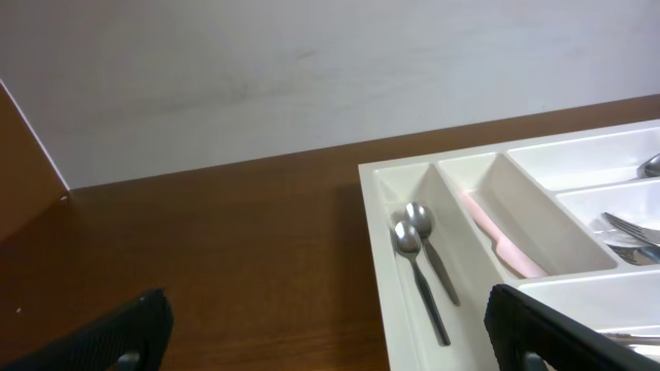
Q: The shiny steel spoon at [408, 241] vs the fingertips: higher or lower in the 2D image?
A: Higher.
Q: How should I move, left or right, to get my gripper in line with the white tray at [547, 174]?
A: Right.
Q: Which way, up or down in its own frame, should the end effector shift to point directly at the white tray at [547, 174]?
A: Down.
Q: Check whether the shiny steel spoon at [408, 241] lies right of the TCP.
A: Yes.
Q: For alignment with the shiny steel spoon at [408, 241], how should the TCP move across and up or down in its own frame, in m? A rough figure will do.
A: Right: 0.08 metres and down: 0.13 metres.
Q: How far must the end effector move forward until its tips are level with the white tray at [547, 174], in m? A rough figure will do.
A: Approx. 0.31 metres.
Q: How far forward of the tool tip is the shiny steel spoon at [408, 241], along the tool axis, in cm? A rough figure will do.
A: Approx. 21 centimetres.
